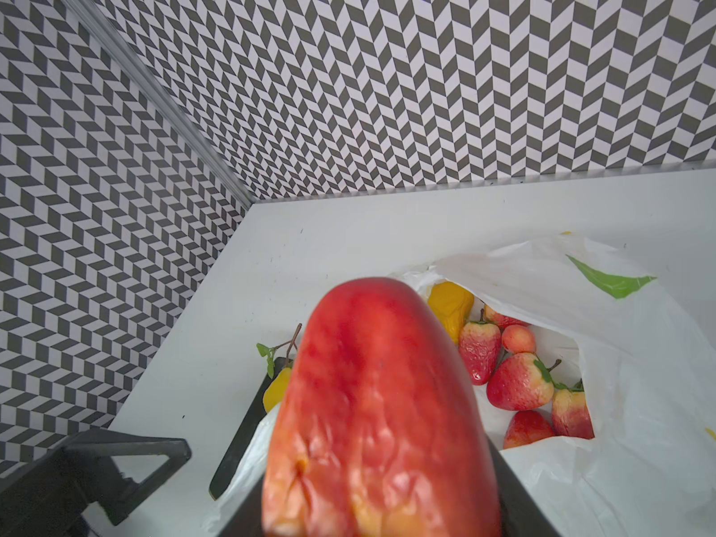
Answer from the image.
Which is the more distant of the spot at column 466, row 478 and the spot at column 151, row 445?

the spot at column 151, row 445

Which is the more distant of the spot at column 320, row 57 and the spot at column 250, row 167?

the spot at column 250, row 167

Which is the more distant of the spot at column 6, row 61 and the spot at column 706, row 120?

the spot at column 6, row 61

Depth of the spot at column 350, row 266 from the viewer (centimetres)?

55 cm

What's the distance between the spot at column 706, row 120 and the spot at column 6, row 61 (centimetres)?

105 cm

